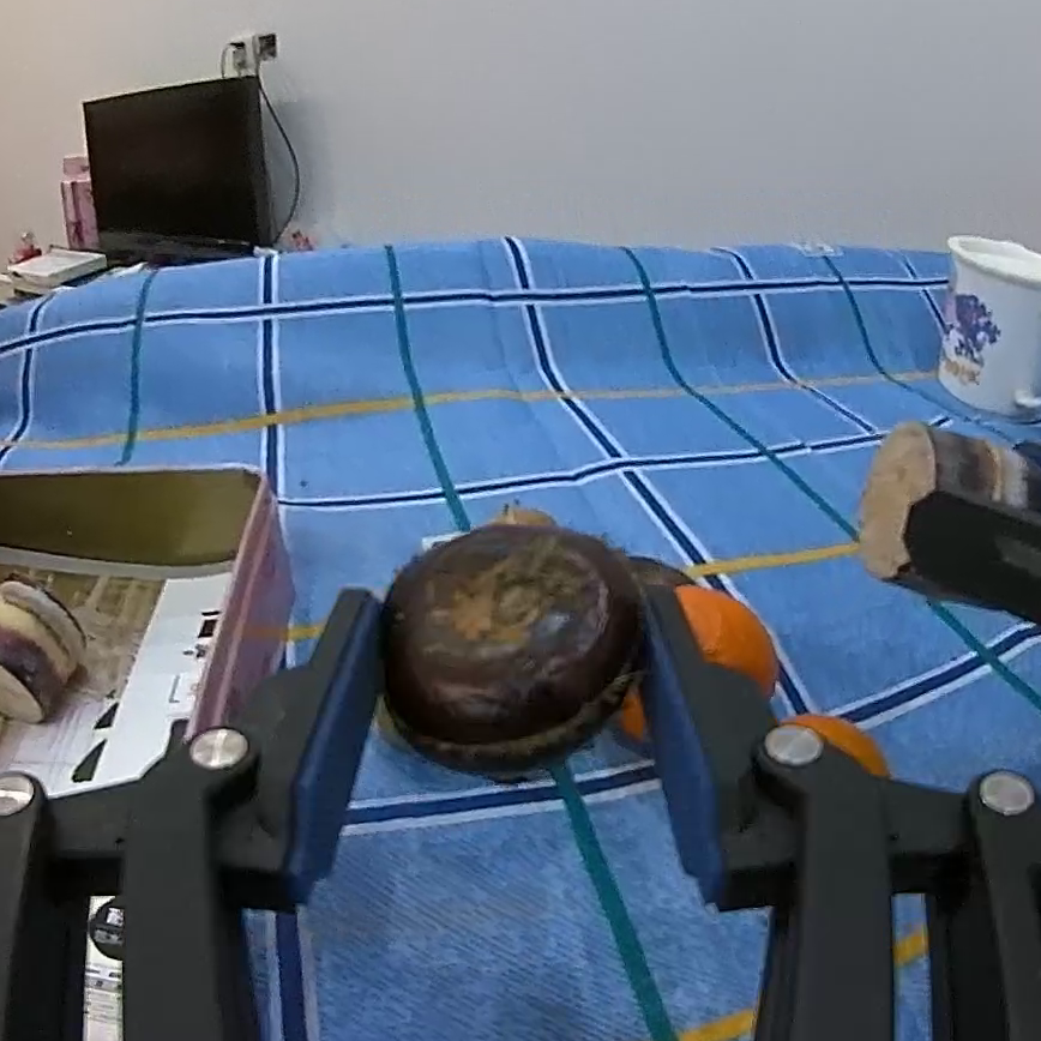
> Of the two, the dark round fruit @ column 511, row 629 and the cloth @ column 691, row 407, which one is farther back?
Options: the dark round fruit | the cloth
the cloth
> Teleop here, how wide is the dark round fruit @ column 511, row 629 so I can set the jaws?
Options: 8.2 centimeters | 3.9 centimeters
3.9 centimeters
